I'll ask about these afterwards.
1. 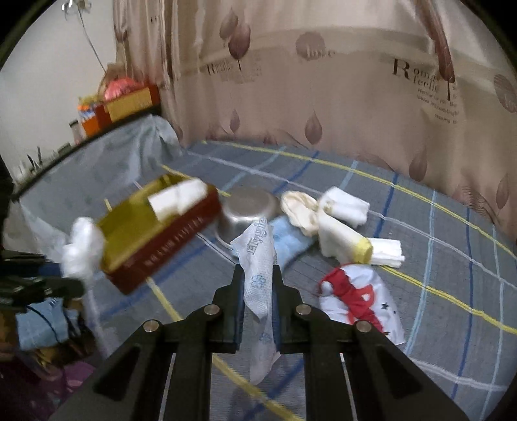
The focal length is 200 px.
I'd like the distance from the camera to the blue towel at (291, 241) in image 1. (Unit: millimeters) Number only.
257
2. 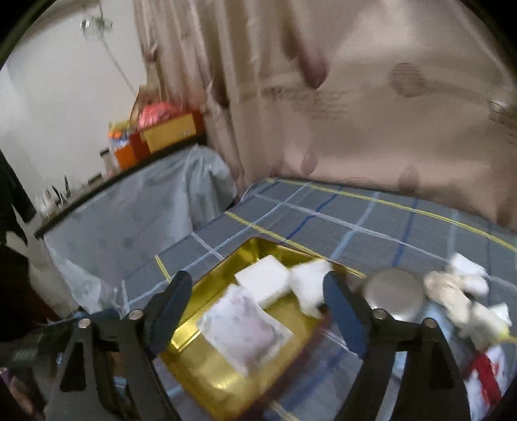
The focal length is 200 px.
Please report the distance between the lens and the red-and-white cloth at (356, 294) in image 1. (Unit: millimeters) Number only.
179
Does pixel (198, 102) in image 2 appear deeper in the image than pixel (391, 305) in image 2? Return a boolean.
True
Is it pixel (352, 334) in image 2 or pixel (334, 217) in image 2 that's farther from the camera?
pixel (334, 217) in image 2
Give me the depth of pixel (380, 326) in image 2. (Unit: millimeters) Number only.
63
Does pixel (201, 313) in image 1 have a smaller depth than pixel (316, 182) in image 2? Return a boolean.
True
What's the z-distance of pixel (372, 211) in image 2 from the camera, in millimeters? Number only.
388
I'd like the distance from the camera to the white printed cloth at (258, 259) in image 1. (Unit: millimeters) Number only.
105
